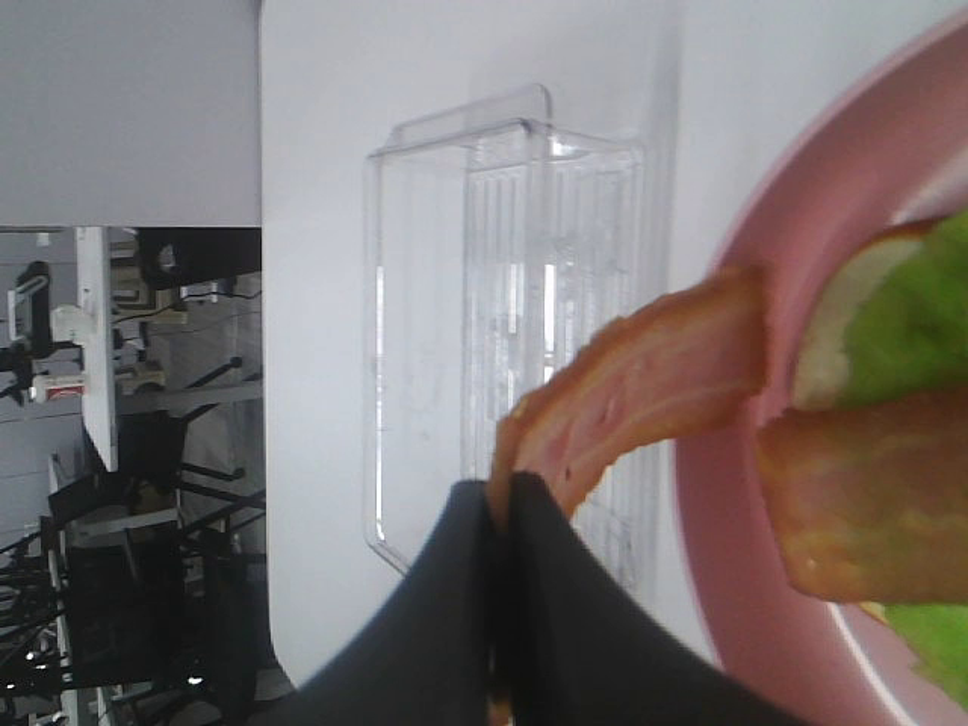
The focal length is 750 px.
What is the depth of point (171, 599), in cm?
230.1
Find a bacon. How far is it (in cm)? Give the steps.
Position in the image: (865, 490)
Endpoints: (862, 407), (862, 599)
Apparent span = 599 - 407 = 192 px
True span ≈ 4.3 cm
Depth = focal length · true span / apparent span = 750 · 4.3 / 192 = 16.8 cm
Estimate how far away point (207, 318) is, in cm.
372.1
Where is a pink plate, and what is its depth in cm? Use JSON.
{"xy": [882, 162], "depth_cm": 18.0}
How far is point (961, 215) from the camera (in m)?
0.155
